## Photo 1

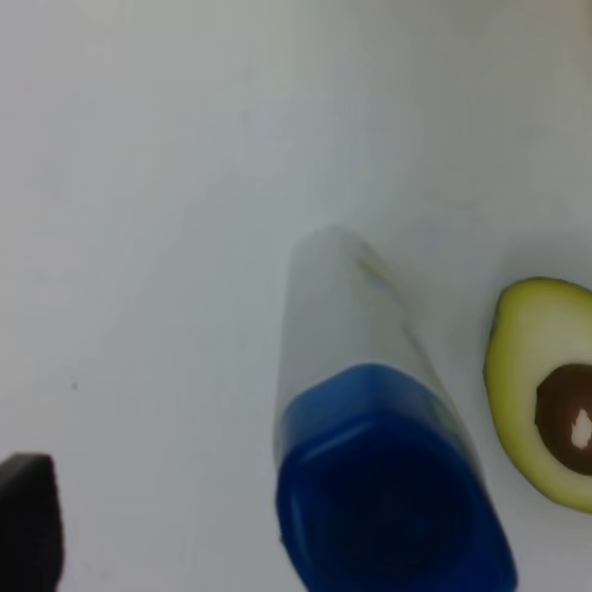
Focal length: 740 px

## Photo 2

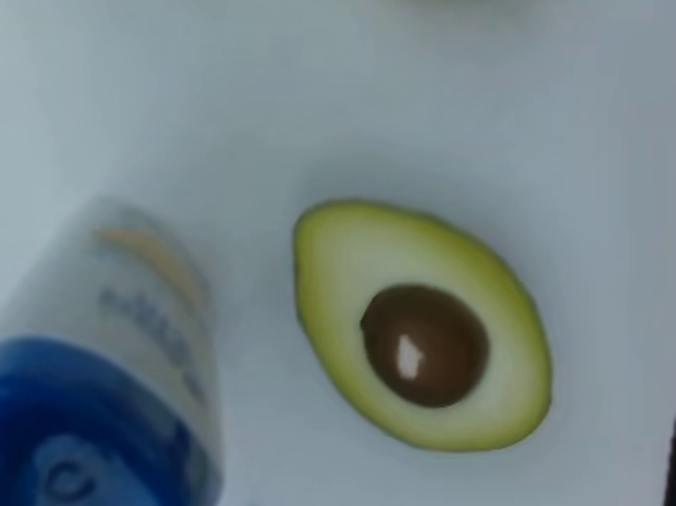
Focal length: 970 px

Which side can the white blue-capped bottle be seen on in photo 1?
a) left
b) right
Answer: b
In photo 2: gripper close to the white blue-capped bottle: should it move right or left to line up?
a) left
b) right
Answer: a
